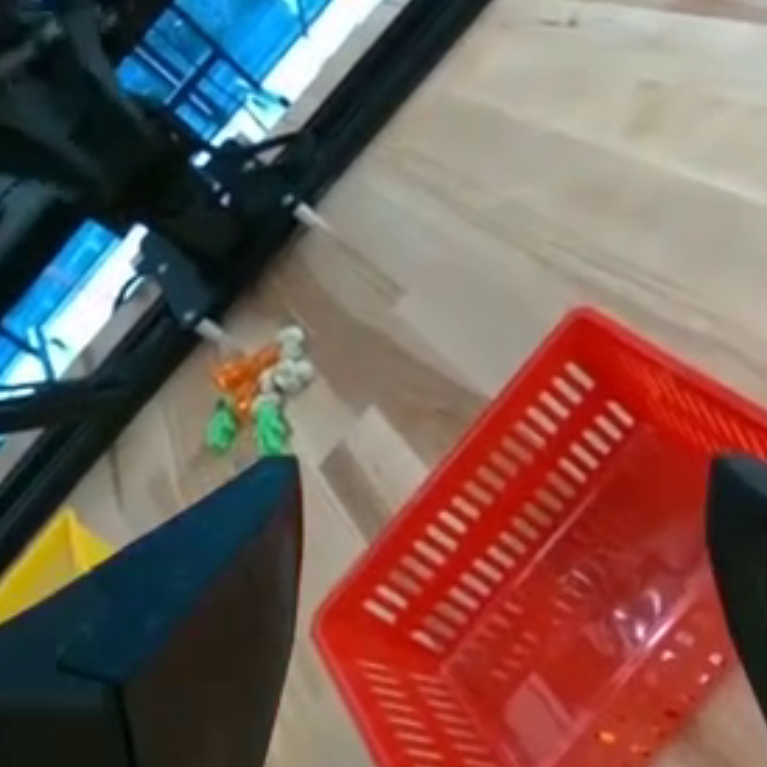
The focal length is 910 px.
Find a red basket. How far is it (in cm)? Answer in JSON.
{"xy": [522, 642], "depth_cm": 32.7}
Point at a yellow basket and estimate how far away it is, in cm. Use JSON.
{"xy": [68, 550], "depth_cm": 50.6}
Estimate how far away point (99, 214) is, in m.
0.606
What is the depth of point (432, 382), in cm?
45.2
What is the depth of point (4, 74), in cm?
42.5
